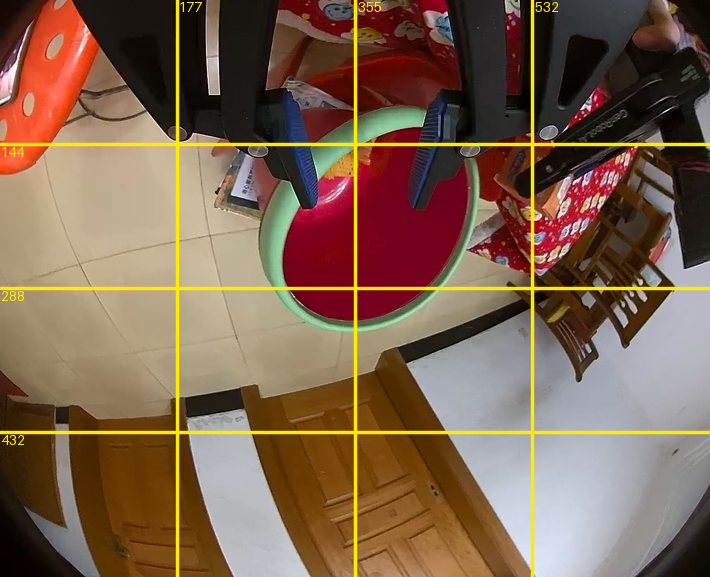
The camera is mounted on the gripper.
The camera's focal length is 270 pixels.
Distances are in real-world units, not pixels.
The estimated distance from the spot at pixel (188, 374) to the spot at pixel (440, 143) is 142.0 centimeters.
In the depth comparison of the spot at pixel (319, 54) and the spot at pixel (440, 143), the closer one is the spot at pixel (440, 143).
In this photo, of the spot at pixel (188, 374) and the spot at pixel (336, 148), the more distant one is the spot at pixel (188, 374).
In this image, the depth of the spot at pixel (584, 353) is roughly 145.6 centimeters.
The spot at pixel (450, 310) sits 170.6 centimeters from the camera.
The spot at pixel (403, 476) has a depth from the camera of 127.6 centimeters.
